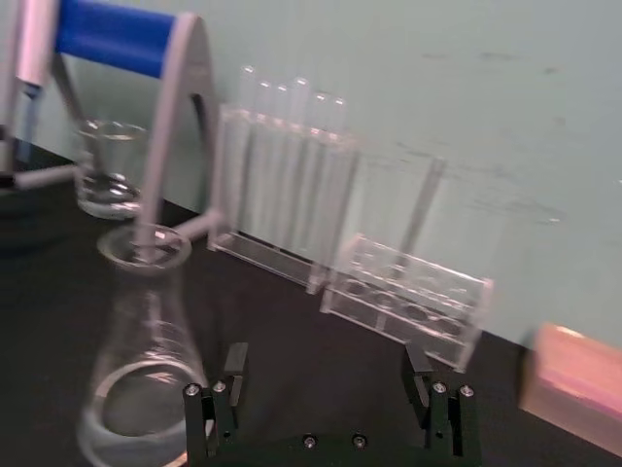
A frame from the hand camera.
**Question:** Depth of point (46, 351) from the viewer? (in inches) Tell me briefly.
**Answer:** I'd estimate 12.4 inches.

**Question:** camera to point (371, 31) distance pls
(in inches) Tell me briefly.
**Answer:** Looks like 15.8 inches.

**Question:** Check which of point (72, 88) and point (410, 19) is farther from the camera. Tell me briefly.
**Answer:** My answer is point (72, 88).

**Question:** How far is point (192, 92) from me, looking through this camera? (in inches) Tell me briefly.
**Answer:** That's 16.9 inches.

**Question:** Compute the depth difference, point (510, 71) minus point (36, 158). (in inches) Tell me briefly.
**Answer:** Looks like -12.7 inches.

